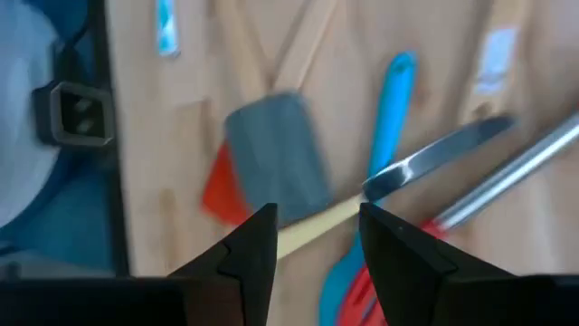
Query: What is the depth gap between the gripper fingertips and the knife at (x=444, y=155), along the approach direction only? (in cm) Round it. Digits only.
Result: 8
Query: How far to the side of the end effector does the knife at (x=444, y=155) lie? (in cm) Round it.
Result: 9 to the right
